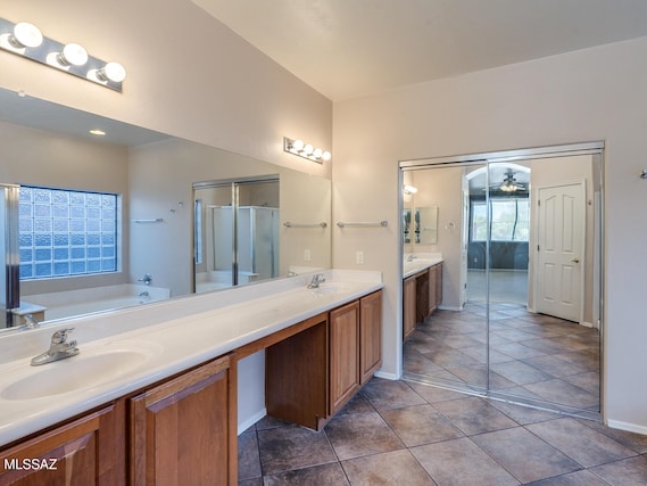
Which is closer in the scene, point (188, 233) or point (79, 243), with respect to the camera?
point (79, 243)

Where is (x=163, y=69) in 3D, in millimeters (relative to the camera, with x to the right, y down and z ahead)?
(-826, -891, 1699)

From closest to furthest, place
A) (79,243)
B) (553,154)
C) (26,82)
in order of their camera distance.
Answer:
(26,82) → (79,243) → (553,154)

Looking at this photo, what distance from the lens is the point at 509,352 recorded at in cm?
290

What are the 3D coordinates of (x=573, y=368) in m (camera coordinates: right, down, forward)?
(2.00, 1.00, 2.64)

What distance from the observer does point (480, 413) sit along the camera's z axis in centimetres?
247

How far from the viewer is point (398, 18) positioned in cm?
199

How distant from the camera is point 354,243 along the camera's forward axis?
10.4ft

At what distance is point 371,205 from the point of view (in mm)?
3087

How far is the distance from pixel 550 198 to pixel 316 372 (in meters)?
2.33

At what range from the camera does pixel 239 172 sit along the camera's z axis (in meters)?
2.23

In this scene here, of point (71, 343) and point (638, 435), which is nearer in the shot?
point (71, 343)

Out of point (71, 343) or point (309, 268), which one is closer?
point (71, 343)

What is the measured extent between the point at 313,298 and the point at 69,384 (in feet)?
4.78

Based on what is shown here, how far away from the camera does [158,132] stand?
169 cm

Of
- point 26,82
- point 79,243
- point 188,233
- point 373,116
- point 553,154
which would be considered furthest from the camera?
point 373,116

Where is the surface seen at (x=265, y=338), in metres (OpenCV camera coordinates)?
(-0.29, 0.48, 1.66)

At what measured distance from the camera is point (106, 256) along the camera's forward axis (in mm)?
1600

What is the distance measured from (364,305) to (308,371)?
71 centimetres

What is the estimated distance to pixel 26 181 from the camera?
1.28 meters

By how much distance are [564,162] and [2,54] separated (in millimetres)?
3303

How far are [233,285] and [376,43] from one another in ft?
6.23

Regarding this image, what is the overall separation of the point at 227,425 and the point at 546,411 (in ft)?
7.86
